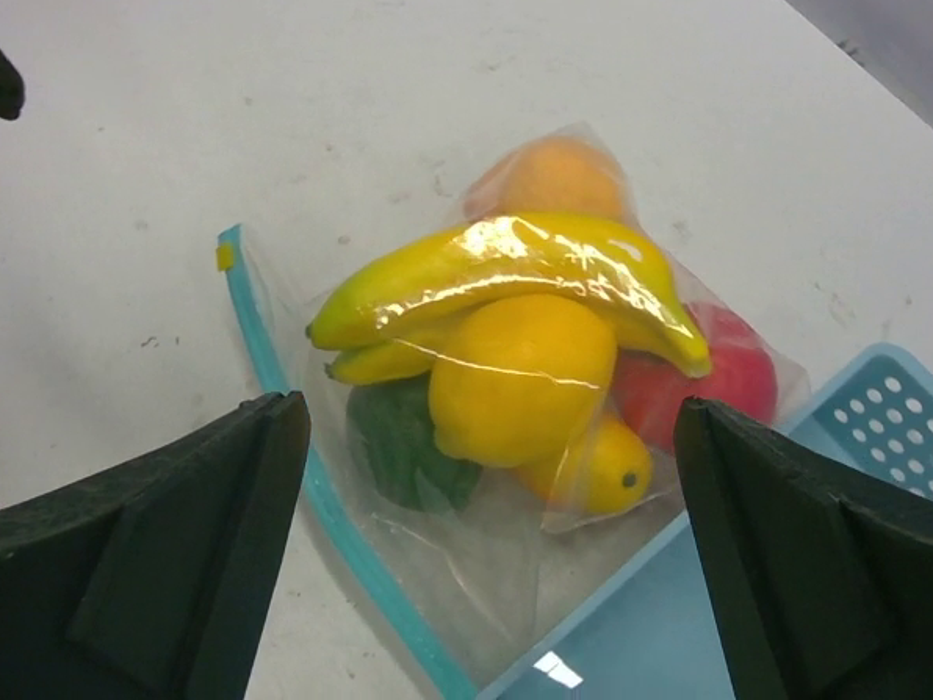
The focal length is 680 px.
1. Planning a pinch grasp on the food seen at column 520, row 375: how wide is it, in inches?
2.7
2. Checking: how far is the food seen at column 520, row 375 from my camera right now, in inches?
10.6
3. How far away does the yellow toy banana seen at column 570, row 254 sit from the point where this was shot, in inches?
11.4
